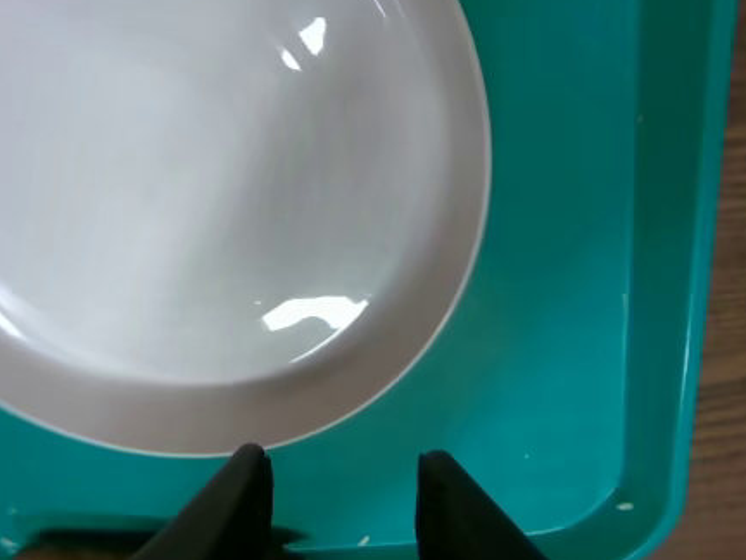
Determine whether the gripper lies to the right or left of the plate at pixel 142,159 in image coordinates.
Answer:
right
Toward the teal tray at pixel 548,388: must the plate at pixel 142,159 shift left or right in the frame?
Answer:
right
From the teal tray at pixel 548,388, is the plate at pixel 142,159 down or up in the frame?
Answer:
up
